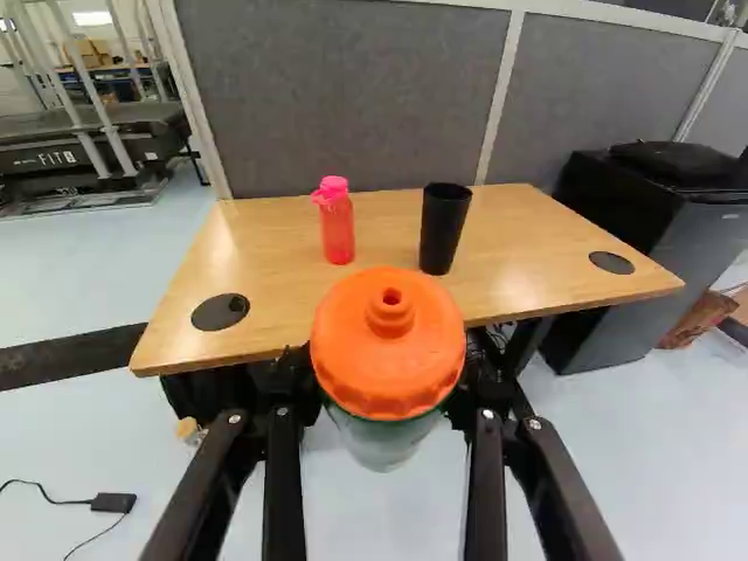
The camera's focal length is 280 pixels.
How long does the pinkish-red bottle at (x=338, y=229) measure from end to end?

182 mm

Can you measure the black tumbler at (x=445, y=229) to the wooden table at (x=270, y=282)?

356 mm

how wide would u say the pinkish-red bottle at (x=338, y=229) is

70 mm

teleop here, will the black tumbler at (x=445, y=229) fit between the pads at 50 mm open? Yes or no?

No

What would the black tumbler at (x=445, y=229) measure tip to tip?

182 mm

